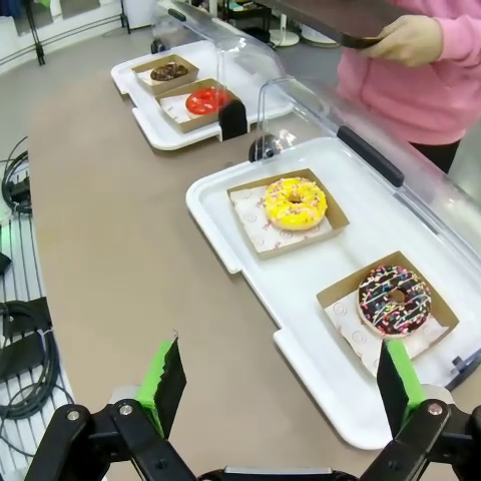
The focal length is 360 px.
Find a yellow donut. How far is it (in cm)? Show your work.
Location: (294, 200)
Opposite edges: (264, 203), (326, 203)
Size in the image = 326 − 264 = 62 px
True size ≈ 9.1 cm
Depth = focal length × true size ÷ size in the image = 360 × 9.1 ÷ 62 = 52.8 cm
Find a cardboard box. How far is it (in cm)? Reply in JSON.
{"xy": [142, 70], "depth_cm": 82.5}
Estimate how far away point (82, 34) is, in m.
3.22
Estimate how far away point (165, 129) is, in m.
0.67
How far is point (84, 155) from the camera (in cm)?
64.0
